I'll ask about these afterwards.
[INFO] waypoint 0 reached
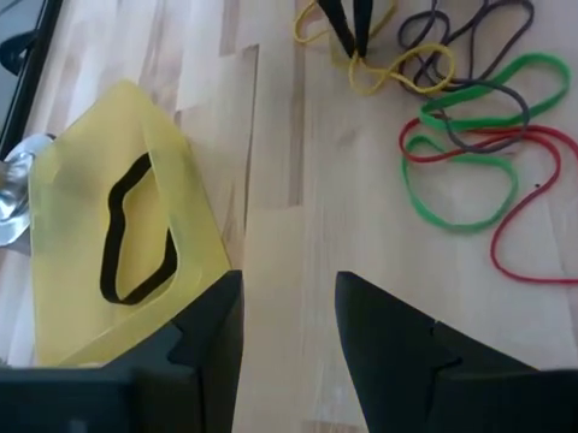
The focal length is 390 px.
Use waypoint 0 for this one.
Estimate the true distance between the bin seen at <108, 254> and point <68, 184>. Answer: About 7.9 centimetres.
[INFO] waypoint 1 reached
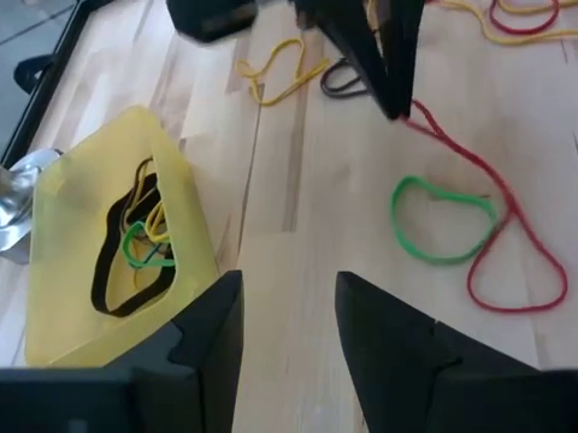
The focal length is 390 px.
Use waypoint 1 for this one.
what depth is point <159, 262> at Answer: About 28.9 centimetres.
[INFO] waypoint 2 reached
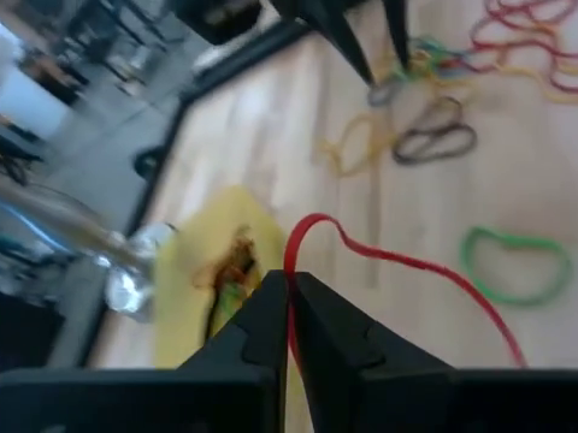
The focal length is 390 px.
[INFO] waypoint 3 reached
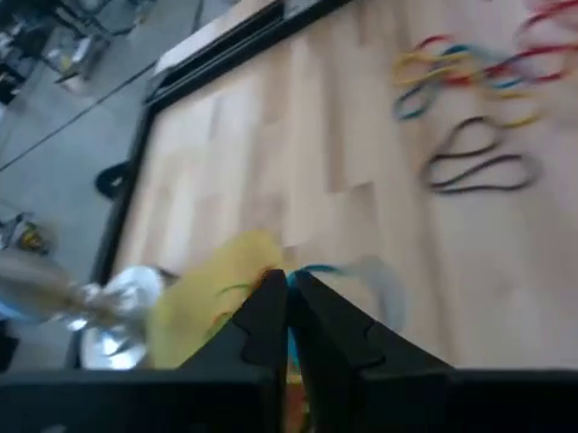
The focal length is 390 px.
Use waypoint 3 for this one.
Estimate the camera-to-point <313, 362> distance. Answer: About 8.3 centimetres.
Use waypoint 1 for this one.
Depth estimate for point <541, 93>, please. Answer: About 25.2 centimetres.
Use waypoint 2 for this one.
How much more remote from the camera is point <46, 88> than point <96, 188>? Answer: About 117.2 centimetres.
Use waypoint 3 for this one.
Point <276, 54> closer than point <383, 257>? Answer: No.
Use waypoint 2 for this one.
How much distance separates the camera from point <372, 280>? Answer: About 31.7 centimetres.
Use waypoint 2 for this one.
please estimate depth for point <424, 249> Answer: About 30.4 centimetres.
